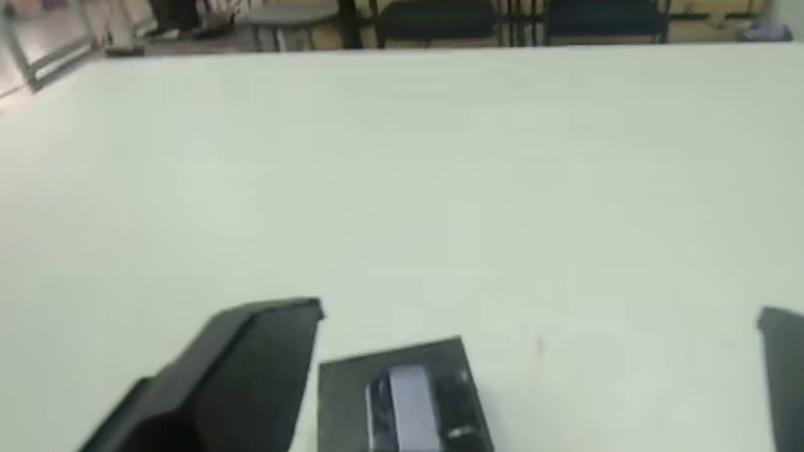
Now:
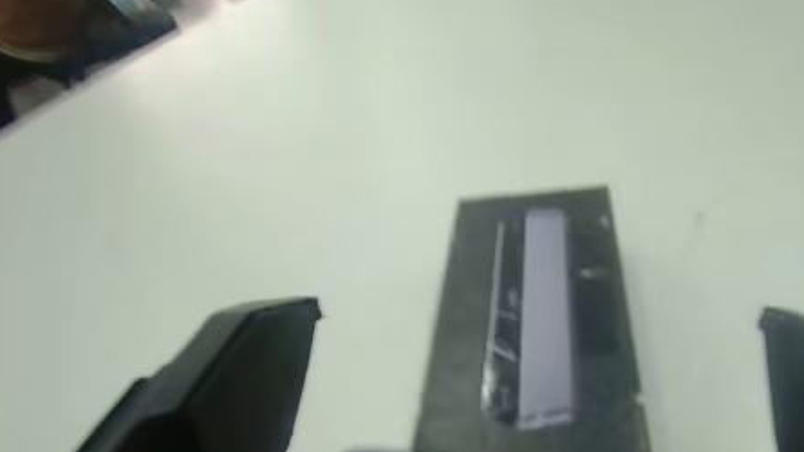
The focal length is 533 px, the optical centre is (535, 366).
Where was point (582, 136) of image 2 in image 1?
[426, 264]
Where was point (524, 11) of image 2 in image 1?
[350, 126]
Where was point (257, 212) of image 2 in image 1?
[79, 368]
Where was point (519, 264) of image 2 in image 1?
[391, 428]
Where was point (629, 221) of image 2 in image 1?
[481, 353]
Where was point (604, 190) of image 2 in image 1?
[458, 340]
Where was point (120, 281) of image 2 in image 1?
out of view
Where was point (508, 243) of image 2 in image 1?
[376, 405]
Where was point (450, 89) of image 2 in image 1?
[285, 212]
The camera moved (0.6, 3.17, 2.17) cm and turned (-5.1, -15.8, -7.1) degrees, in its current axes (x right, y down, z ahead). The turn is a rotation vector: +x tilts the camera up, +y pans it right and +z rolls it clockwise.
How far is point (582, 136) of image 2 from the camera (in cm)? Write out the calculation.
Match in image 1: (426, 264)
Lens distortion: small
Without the rotation = (426, 264) rotated by (5.1, 15.8, 7.1) degrees = (590, 212)
Parallax in y = 212 - 136 = 76 px
Pixels from centre = 212 - 366 = -154 px
Depth = (focal length × move down - pixels from centre × move ahead) / parallax = (533 × 3.17 - (-154) × 2.17) / 76 = (1689.61 - (-334.18)) / 76 = 2023.79 / 76 = 26.6 cm
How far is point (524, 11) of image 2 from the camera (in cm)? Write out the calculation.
Match in image 1: (350, 126)
Lens distortion: small
Without the rotation = (350, 126) rotated by (5.1, 15.8, 7.1) degrees = (532, 67)
Parallax in y = 67 - 11 = 56 px
Pixels from centre = 67 - 366 = -299 px
Depth = (focal length × move down - pixels from centre × move ahead) / parallax = (533 × 3.17 - (-299) × 2.17) / 56 = (1689.61 - (-648.83)) / 56 = 2338.44 / 56 = 41.8 cm
